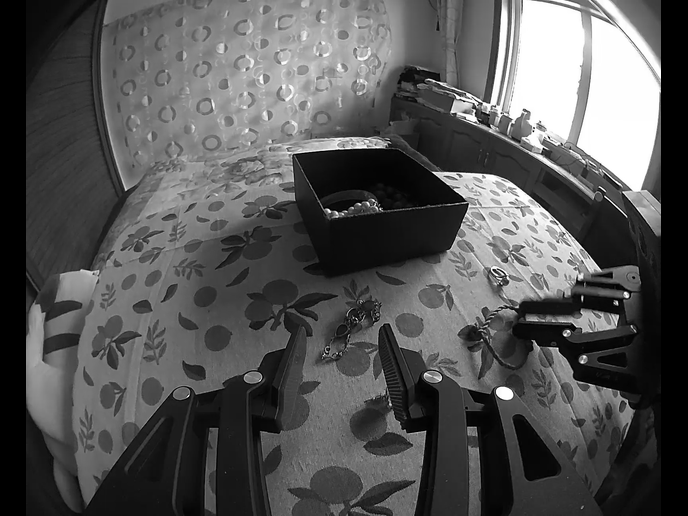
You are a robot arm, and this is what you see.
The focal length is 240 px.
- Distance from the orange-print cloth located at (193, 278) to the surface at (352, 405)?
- About 16.2 cm.
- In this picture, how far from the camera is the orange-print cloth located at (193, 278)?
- That's 18.2 cm.
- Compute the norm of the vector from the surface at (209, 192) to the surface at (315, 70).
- Straight line: 146.1 cm.
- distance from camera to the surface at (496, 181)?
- About 38.0 cm.
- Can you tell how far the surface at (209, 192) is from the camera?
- Maybe 79.9 cm.
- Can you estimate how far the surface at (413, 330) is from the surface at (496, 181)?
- 38.8 cm
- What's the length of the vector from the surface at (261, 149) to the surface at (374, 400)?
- approx 128.7 cm
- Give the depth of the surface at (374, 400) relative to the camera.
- The depth is 12.9 cm.
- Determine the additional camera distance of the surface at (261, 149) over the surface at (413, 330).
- Looks like 94.8 cm.
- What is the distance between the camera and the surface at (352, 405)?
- Approximately 12.7 cm.
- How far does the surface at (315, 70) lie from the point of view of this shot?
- Its depth is about 144.5 cm.
